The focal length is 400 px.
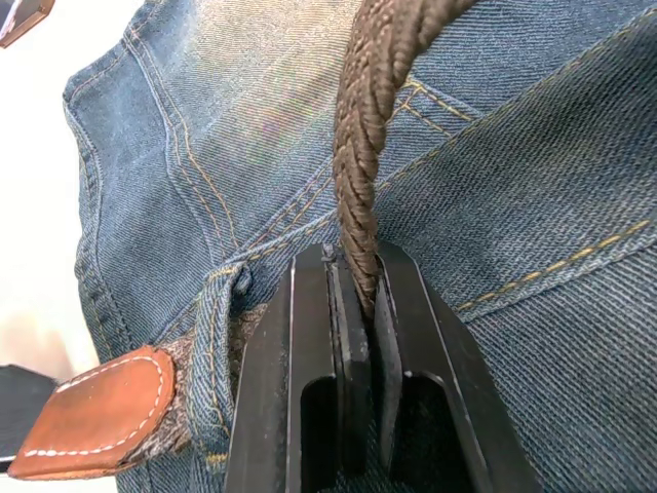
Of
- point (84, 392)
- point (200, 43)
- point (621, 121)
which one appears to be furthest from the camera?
point (200, 43)

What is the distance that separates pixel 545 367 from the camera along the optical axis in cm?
7.8

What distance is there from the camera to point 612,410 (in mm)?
70

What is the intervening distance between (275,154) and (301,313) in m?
0.084

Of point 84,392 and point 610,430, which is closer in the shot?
point 610,430

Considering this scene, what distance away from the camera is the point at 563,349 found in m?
0.077

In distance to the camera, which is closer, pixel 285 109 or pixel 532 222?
pixel 532 222

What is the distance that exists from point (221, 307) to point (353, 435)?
51 mm

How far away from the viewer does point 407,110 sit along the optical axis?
0.381 ft

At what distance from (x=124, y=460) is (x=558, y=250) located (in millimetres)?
110

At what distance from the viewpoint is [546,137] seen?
0.297 feet

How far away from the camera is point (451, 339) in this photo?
0.063 metres

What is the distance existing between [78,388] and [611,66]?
15.6 centimetres

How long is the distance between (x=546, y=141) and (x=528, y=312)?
39 mm

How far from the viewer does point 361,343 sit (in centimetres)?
6.3

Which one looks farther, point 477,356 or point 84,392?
point 84,392

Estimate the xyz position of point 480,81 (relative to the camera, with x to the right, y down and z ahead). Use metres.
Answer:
(0.041, -0.042, 0.106)

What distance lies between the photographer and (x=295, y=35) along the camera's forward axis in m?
0.161

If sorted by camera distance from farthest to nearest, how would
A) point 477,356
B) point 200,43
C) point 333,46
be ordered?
point 200,43 > point 333,46 > point 477,356

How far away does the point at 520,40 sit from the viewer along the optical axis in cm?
10.4

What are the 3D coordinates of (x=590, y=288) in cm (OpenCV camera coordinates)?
(5.2, 0.9, 7.8)

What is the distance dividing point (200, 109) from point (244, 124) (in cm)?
4.2

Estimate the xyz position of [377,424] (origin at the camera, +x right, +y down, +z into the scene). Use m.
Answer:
(0.008, 0.031, 0.067)
